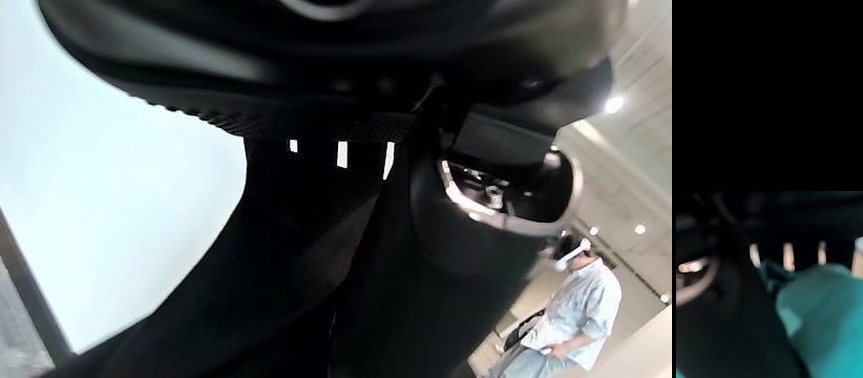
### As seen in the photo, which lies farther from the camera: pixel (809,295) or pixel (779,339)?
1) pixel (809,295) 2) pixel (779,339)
1

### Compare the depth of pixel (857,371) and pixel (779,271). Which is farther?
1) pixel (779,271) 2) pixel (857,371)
1

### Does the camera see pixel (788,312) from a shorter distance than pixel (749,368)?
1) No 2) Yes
1

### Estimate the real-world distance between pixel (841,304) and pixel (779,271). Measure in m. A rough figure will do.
0.03m

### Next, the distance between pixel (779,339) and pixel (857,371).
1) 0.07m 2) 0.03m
2

